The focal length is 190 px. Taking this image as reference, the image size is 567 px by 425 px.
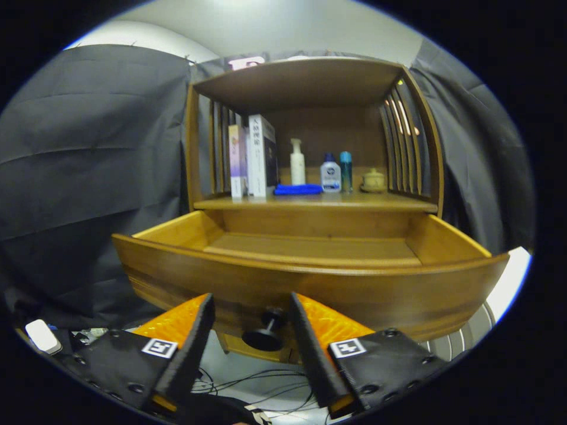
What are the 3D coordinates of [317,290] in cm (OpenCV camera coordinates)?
(2.8, 6.9, 13.8)

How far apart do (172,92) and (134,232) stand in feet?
3.494

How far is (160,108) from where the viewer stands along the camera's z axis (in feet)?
2.729

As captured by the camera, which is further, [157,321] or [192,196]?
[192,196]

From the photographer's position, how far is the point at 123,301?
62.3 cm

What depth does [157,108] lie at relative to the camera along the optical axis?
31.93 inches

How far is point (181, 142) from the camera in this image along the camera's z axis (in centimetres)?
92.0

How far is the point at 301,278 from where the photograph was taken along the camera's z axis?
5.46 inches

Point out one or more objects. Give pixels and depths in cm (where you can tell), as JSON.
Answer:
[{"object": "wooden drawer", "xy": [310, 277], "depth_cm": 13.7}, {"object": "dark round knob", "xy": [265, 335]}, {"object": "blue cloth", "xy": [298, 189], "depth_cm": 54.8}, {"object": "clear bottle", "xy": [329, 174]}, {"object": "wooden shelf roof", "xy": [299, 79], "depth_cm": 42.1}, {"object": "white pump bottle", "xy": [298, 163], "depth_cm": 59.7}]

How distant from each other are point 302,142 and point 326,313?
0.686 m

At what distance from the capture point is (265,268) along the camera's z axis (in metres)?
0.144

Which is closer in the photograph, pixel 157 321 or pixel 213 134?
pixel 157 321

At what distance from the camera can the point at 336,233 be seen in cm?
45.3

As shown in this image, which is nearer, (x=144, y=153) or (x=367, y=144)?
(x=367, y=144)

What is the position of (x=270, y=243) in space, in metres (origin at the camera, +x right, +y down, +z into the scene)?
(-0.029, 0.084, 0.452)

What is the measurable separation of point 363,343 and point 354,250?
347mm

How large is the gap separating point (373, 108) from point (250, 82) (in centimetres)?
46.9

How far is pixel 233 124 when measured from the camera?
0.607 m
